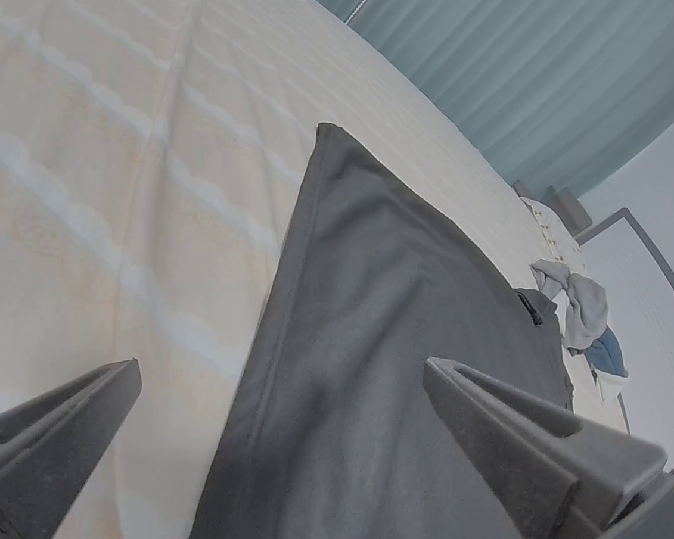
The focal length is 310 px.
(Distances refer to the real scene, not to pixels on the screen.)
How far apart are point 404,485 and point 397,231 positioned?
0.208 meters

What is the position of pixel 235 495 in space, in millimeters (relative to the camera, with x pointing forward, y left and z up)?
(107, 36, -92)

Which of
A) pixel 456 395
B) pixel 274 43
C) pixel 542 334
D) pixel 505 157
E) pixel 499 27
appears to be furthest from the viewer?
pixel 505 157

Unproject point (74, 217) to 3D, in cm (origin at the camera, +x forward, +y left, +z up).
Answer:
(10.6, 11.7, 2.0)

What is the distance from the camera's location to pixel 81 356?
92mm

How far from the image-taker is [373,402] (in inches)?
7.11

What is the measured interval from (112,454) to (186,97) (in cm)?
22.9

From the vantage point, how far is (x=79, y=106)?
123mm

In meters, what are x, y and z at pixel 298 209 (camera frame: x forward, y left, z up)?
(0.218, 0.027, 0.043)

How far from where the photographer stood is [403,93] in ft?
2.618

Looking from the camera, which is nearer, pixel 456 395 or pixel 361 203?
pixel 456 395

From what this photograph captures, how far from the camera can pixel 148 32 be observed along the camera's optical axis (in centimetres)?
19.3

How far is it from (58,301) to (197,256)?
7.1cm

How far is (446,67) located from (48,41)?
1.628 metres

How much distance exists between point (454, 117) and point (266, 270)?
166.5 cm

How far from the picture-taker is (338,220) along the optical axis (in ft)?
0.785

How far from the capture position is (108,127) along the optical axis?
134 mm

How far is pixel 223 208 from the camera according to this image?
0.173m

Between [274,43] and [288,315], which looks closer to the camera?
[288,315]

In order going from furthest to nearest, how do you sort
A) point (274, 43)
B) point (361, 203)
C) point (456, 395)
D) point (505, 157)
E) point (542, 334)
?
point (505, 157) > point (542, 334) > point (274, 43) > point (361, 203) > point (456, 395)

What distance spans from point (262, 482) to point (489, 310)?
0.338 meters

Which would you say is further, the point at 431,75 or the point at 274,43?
the point at 431,75

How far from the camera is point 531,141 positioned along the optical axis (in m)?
1.533
